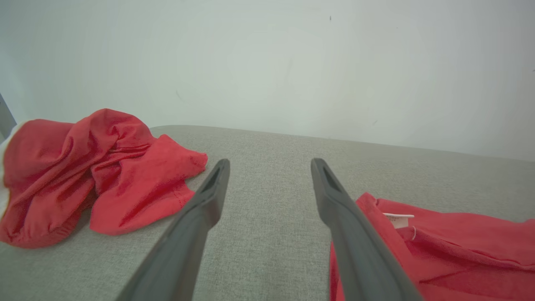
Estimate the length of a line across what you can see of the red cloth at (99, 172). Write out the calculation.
Real span ≈ 12.7 cm
Edge pixels: (90, 115), (109, 234)
Apparent span = √((109 - 90)² + (234 - 115)²) = 121 px
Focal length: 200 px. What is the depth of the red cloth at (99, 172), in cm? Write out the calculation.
Depth = focal length · real span / apparent span = 200 · 12.7 / 121 = 21.0 cm
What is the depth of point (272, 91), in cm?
57.3
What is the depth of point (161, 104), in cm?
61.7
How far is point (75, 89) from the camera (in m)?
0.615
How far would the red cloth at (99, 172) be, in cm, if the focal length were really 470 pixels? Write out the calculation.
Depth = focal length · real span / apparent span = 470 · 12.7 / 121 = 49.3 cm
